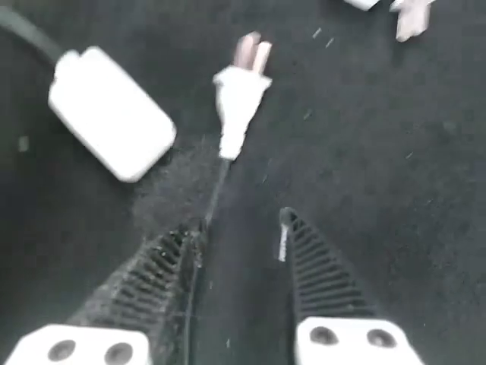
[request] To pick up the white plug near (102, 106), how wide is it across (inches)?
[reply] approx. 1.4 in
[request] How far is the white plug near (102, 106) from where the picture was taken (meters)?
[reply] approx. 0.149 m
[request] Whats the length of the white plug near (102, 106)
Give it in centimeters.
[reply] approx. 6.5 cm
